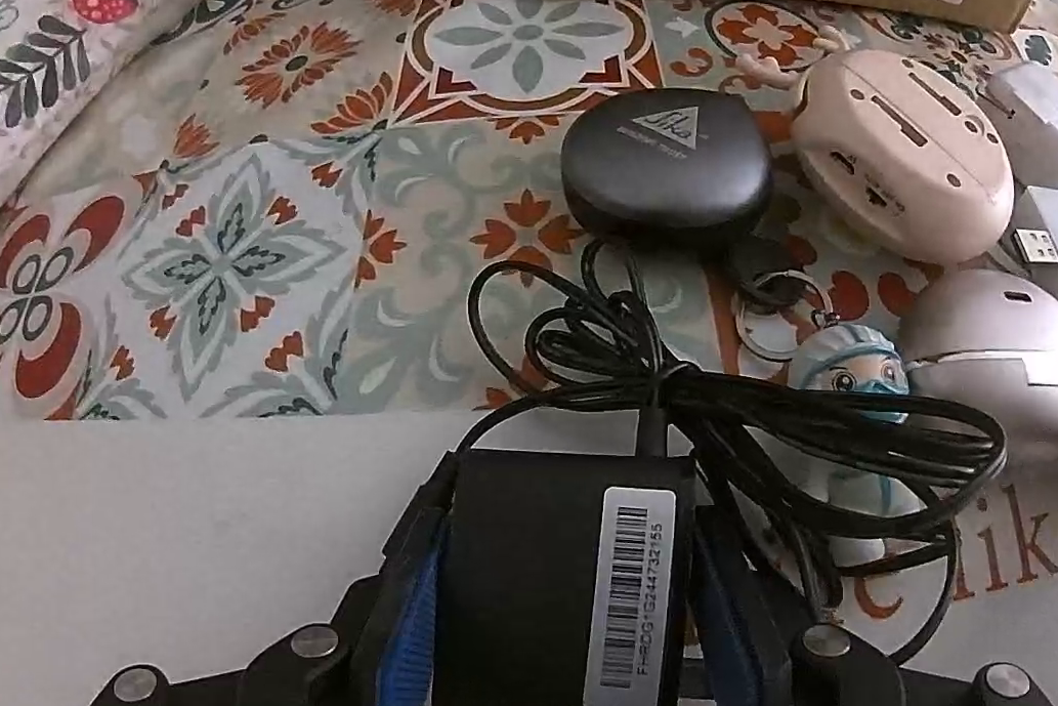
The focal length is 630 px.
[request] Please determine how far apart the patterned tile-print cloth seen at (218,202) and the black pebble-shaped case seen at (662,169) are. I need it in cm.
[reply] 14.4 cm
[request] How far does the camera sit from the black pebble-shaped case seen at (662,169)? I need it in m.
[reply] 0.143 m
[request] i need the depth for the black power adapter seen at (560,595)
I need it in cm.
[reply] 9.7 cm
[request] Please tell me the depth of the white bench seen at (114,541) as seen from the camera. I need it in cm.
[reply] 13.2 cm
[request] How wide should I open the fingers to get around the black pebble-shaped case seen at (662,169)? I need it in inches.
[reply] 2.1 in
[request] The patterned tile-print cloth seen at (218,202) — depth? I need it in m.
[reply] 0.181 m
